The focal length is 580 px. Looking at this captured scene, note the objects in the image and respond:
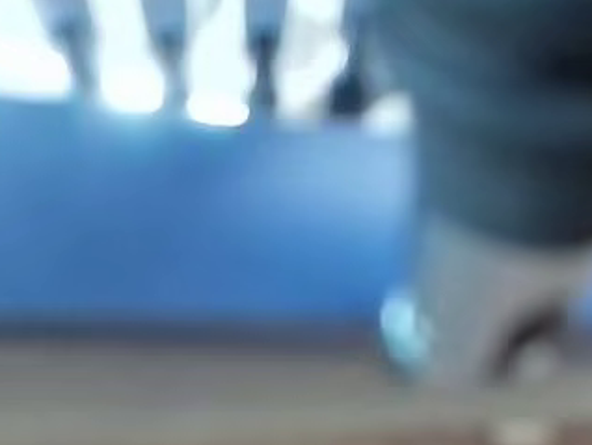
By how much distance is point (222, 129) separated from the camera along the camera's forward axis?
0.446ft

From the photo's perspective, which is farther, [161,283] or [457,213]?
[161,283]

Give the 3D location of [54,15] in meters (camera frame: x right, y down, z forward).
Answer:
(-0.051, -0.044, 0.125)

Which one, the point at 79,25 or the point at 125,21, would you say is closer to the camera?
the point at 79,25

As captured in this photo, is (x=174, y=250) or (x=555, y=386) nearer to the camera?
(x=174, y=250)

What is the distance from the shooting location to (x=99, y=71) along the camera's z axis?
0.143 meters

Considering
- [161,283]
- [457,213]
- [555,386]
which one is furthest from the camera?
[555,386]

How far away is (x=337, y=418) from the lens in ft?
0.455

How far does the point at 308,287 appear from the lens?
131 millimetres

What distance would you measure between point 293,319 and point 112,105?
0.062 m

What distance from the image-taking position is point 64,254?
0.114 metres

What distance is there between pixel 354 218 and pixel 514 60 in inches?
2.88

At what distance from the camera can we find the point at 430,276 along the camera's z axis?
0.334ft

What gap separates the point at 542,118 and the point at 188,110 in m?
0.083

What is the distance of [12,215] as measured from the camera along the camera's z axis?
0.371 feet

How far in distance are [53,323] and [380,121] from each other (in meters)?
0.093

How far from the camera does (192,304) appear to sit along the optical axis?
12.0 cm

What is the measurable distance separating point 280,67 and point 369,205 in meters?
0.046

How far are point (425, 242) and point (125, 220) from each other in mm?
61

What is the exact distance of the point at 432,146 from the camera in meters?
0.082

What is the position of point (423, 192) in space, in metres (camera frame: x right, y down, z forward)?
(0.018, -0.004, 0.090)

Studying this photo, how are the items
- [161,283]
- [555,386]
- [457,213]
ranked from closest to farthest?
[457,213], [161,283], [555,386]

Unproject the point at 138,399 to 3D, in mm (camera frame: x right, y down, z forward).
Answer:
(-35, 39, 123)
